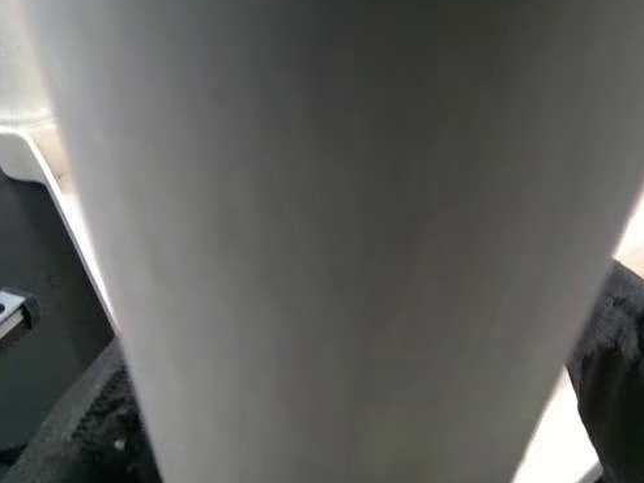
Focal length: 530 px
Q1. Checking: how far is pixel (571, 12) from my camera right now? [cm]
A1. 3.6 centimeters

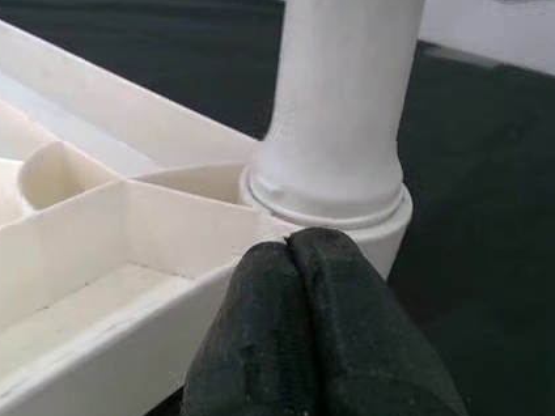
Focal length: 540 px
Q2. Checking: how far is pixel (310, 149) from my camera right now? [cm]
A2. 16.4 centimeters

